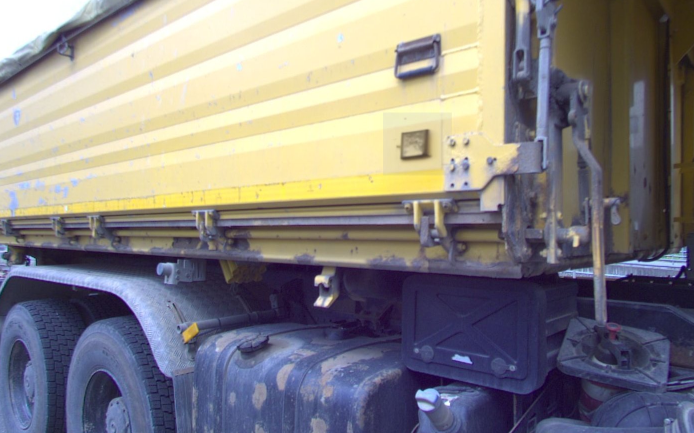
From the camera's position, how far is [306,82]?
5.03 ft

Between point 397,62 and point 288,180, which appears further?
point 288,180

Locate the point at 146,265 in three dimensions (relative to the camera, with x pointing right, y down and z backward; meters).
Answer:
(-1.19, 0.28, -2.97)

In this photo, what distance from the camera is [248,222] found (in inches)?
62.7

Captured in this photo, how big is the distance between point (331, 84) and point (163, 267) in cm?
179

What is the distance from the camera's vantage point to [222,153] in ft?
6.27

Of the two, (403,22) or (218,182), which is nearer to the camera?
(403,22)

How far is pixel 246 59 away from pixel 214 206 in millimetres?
461

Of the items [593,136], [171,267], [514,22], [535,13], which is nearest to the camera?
[535,13]

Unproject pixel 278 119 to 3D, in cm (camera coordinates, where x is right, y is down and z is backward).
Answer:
(-25, -35, -185)

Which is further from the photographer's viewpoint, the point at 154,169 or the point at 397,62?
the point at 154,169

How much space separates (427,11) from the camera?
1089 millimetres

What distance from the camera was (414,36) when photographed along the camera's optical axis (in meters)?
1.20

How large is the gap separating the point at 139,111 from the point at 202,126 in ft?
1.51

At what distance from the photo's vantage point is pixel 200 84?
160 cm

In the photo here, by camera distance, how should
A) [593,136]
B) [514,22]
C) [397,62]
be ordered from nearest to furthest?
[514,22]
[593,136]
[397,62]

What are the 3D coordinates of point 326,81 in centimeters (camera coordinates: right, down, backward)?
(-6, -39, -148)

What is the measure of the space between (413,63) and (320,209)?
0.48 meters

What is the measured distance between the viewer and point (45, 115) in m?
2.84

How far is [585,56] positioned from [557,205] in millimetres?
502

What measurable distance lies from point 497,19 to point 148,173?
1.34m

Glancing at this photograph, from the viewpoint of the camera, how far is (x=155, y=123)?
5.68 ft

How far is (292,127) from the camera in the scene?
1.87 metres
